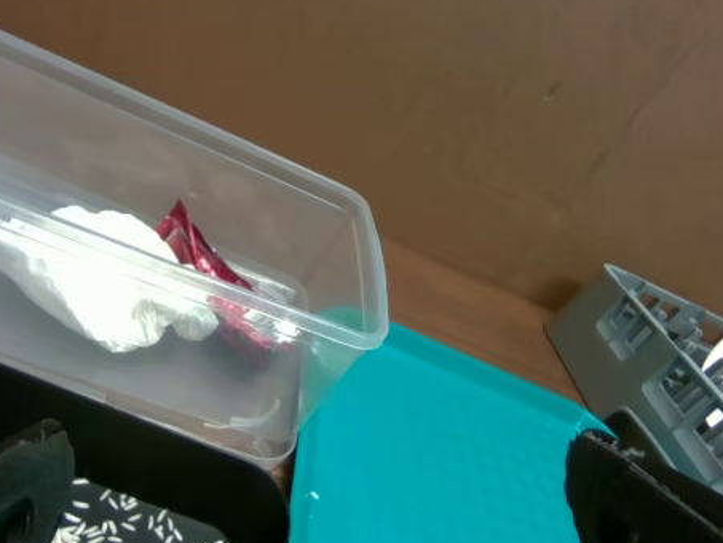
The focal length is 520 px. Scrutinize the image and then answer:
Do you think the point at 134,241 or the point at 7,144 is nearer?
the point at 134,241

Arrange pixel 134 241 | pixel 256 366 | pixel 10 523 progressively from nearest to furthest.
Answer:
1. pixel 10 523
2. pixel 256 366
3. pixel 134 241

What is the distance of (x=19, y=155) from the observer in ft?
1.190

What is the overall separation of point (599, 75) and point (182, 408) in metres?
0.521

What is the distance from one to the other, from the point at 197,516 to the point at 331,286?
0.173m

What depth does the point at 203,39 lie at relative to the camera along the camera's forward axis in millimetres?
517

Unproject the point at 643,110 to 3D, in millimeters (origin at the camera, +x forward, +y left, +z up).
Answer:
(575, -302, 172)

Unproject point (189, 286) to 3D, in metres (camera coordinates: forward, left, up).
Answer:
(0.221, 0.075, -0.007)

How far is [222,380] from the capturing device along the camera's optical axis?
0.283 meters

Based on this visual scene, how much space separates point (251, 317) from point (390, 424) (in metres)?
0.175

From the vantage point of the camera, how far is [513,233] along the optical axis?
650 mm

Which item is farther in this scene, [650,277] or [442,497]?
[650,277]

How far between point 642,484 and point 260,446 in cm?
23.9

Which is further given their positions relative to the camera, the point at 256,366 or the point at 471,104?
the point at 471,104

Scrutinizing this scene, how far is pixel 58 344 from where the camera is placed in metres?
0.262

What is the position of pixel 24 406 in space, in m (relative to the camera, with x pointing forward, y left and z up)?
(0.214, 0.146, -0.059)

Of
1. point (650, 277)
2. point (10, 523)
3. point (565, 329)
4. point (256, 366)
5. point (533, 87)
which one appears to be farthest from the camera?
point (650, 277)

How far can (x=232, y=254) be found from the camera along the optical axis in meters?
0.415

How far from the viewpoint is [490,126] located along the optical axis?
577 millimetres

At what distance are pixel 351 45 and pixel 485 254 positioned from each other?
0.300m

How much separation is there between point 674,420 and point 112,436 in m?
0.451

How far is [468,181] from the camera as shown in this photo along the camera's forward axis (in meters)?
0.610

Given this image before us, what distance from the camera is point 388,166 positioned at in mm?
597
